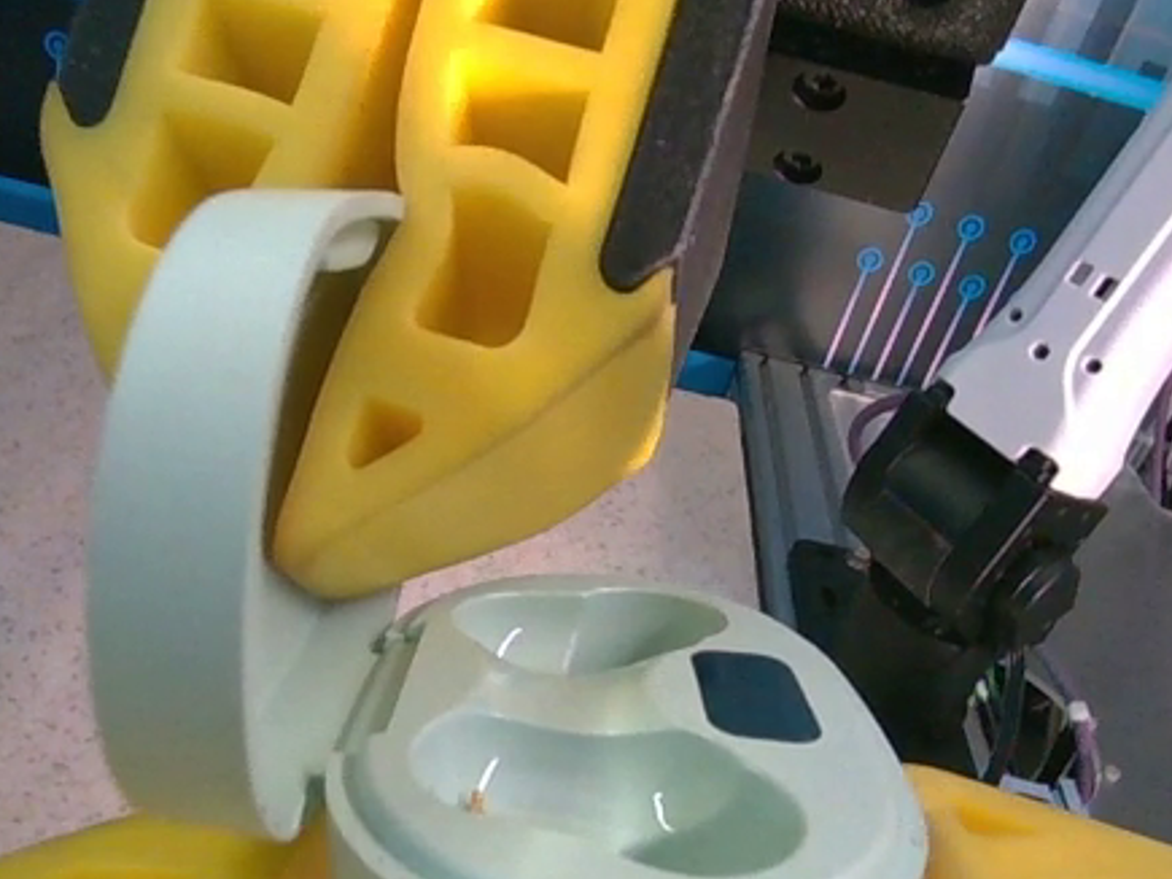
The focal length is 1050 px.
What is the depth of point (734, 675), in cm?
8.1
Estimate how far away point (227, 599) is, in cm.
5.4
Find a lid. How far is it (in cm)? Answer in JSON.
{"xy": [227, 678], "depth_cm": 5.5}
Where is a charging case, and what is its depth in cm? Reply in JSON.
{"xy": [629, 826], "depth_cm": 6.6}
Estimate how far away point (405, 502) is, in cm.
7.9
